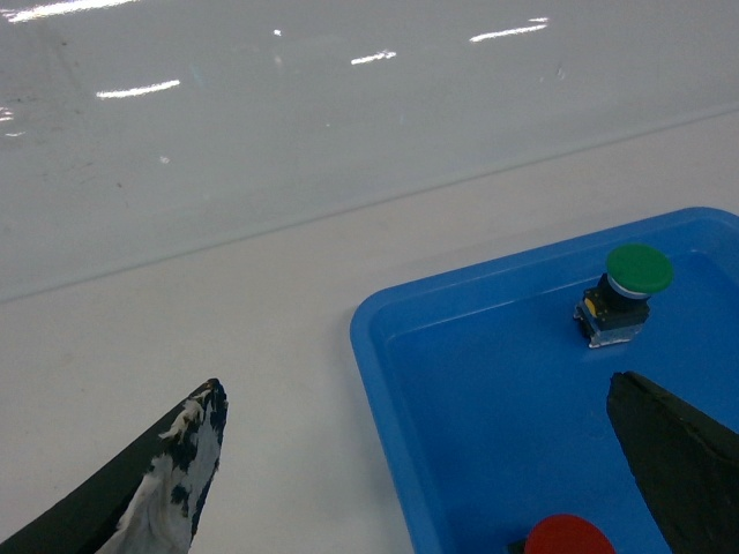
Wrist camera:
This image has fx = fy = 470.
> Shifting the gripper to the camera's right: is that moving closer to the green button located at (640, 268)?
Options: no | yes
yes
> If the picture were flipped upside down, would the green button located at (640, 268) be above the red button located at (562, 533)?
Options: yes | no
no
> The red button located at (562, 533) would end up on which side, left or right, if the picture were turned through 180°?
Options: right | left
left
> Would moving the gripper right in the camera's view bring it closer to the green button located at (640, 268)?
Options: no | yes
yes
